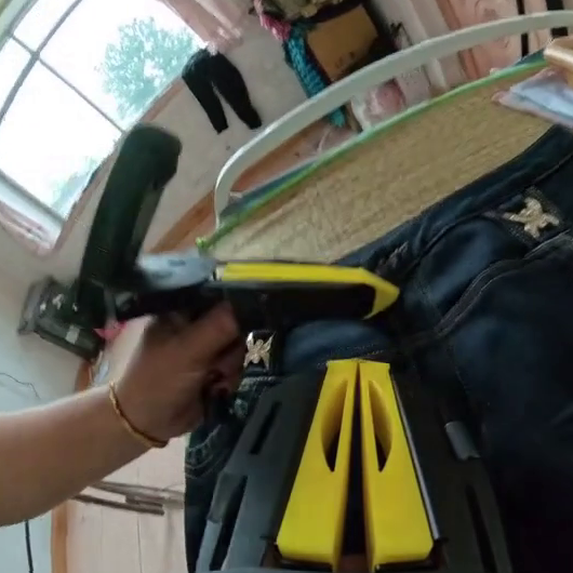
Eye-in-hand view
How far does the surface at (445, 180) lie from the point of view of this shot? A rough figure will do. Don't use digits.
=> Three hundred ninety-eight millimetres.
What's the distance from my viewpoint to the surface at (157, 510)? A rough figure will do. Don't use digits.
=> One thousand one hundred ninety-five millimetres.
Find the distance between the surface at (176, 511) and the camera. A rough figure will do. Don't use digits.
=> One thousand two hundred ten millimetres.
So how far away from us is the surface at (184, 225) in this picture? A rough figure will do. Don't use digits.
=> Three thousand five hundred twenty-four millimetres.
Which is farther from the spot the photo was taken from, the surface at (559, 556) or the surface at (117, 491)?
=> The surface at (117, 491).
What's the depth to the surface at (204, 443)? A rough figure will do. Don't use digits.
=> Three hundred forty millimetres.
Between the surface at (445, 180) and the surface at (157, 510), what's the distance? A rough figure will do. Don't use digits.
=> One thousand seven hundred thirty-three millimetres.
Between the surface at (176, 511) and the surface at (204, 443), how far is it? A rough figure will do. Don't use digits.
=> One thousand three hundred thirty-eight millimetres.
